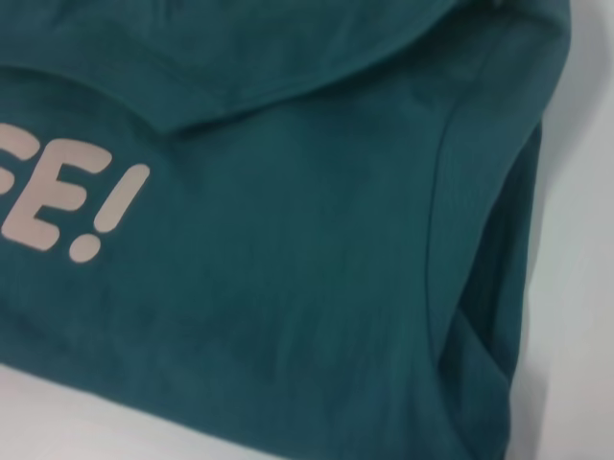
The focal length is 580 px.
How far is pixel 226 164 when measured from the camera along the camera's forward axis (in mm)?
255

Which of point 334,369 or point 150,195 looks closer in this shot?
point 334,369

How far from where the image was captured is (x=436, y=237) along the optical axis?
8.18 inches

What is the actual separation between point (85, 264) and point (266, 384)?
0.099 metres

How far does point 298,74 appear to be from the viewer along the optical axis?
0.250 metres

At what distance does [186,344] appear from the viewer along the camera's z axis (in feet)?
0.727

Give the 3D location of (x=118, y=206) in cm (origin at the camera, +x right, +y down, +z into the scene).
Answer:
(-8.6, -1.1, 25.9)

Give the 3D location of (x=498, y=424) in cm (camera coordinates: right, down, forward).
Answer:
(6.2, 6.5, 19.7)

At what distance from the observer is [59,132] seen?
0.283m

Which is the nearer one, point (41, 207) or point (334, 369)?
point (334, 369)

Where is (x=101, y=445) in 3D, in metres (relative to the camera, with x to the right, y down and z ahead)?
(-0.081, 0.081, 0.223)

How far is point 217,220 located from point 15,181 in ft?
0.352

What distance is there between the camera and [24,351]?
24.0cm

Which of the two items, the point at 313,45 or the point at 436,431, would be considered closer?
the point at 436,431

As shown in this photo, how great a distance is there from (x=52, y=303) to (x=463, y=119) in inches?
7.22

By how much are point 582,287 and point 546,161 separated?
53mm

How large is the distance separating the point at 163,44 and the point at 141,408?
0.538ft

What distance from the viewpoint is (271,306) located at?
22.1 cm

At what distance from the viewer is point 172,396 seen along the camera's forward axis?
219 millimetres

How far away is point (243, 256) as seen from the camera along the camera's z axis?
232 millimetres

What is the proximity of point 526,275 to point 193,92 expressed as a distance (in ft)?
0.530
